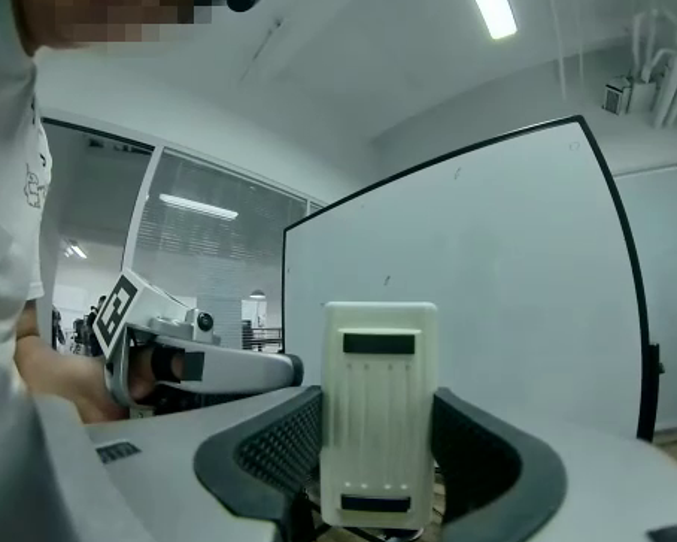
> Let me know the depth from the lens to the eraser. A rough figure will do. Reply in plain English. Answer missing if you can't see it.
8 cm, roughly.
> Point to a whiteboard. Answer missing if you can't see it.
501,288
